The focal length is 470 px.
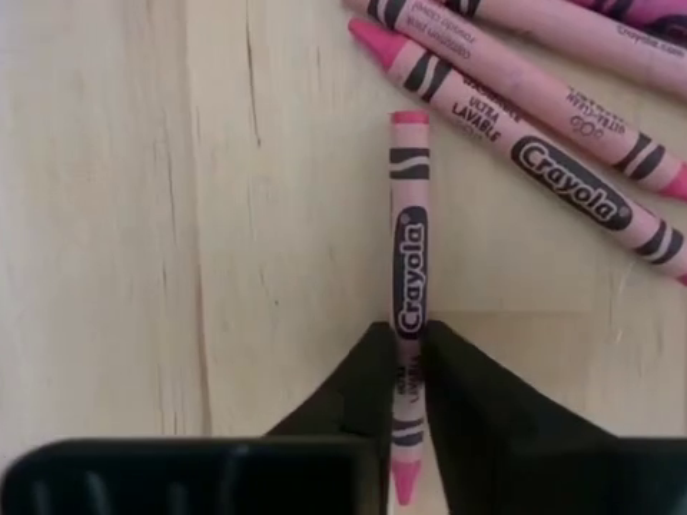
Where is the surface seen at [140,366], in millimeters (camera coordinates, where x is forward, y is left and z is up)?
(117, 50, -27)

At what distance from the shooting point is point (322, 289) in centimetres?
10.9

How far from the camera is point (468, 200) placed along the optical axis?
0.335 feet

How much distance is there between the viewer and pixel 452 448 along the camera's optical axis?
0.081 metres

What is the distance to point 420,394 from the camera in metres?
0.102

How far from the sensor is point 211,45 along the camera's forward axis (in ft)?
0.336

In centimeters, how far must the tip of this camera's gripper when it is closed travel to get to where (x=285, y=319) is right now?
3.1

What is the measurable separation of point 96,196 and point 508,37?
0.099 meters

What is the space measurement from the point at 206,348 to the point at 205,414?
0.68 inches

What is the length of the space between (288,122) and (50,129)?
0.055 m

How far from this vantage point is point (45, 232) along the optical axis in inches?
4.46

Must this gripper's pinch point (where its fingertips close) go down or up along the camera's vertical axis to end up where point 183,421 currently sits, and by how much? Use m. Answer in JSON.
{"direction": "down", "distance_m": 0.022}

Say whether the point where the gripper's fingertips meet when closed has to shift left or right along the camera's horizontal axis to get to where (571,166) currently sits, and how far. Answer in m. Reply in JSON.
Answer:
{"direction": "right", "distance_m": 0.031}

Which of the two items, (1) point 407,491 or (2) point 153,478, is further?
(1) point 407,491

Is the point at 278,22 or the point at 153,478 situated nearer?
the point at 153,478

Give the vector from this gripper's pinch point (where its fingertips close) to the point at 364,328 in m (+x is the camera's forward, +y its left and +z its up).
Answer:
(0.001, 0.012, 0.002)

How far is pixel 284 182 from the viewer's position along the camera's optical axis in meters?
0.106

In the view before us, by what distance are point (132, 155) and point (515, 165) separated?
8.6 cm

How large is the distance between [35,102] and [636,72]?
131 mm

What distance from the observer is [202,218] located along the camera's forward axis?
0.357 feet

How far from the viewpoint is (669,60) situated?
89mm

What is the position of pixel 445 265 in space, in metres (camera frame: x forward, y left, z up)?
(0.105, -0.024, -0.002)

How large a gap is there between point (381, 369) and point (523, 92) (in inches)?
2.53

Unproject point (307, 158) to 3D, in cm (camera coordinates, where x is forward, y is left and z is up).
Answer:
(10.4, 0.8, 2.2)

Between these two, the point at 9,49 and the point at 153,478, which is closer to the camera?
the point at 153,478
